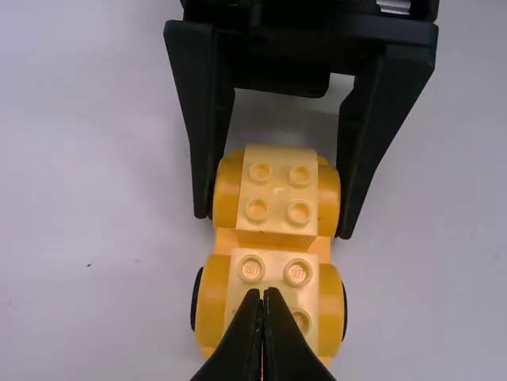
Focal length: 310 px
Can you tell whether the pale yellow block located at 279,190 is broader than 0.58 inches? Answer in JSON.
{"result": true}

Checking: how far is the pale yellow block located at 279,190 from my camera right now? Measure in inches. Answer in JSON.
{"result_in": 5.0}

